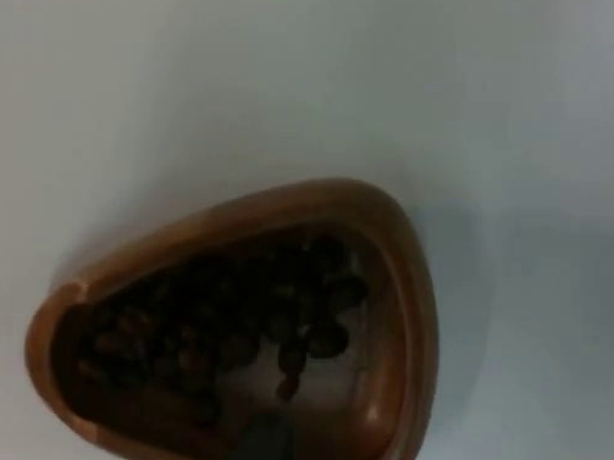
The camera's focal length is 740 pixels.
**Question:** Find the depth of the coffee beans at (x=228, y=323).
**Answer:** From the viewpoint of this photo, the coffee beans at (x=228, y=323) is 0.182 m away.

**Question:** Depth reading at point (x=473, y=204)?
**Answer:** Looking through the camera, point (x=473, y=204) is about 0.188 m away.

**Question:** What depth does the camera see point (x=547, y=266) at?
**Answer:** Point (x=547, y=266) sits 0.188 m from the camera.

